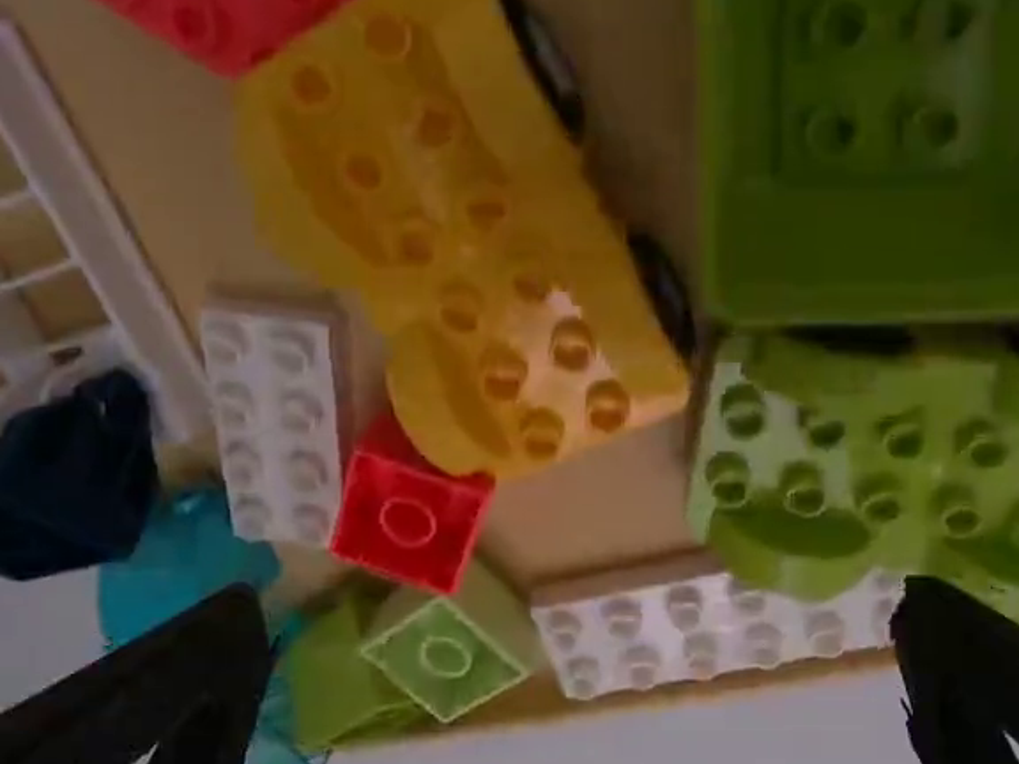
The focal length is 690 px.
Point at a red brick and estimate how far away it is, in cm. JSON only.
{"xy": [409, 519], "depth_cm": 16.0}
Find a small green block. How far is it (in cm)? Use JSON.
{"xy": [446, 655], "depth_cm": 17.6}
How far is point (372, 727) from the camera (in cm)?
19.5
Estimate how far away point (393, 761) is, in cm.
22.9
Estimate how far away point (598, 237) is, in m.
0.128
